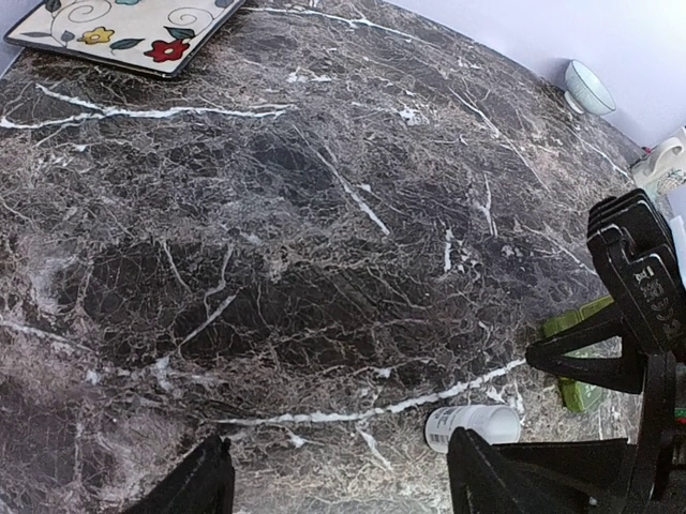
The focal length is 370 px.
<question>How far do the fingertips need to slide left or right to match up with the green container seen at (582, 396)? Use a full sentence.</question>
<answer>I need to move sideways to line up with the green container seen at (582, 396), and the move is 20.7 centimetres right.</answer>
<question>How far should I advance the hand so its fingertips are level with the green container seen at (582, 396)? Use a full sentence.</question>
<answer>To be level with the green container seen at (582, 396), the gripper must still advance 11.6 centimetres.</answer>
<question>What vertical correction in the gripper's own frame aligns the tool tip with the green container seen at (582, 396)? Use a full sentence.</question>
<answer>The up/down offset of the green container seen at (582, 396) from the tool axis, in the gripper's frame, is 12.0 centimetres down.</answer>
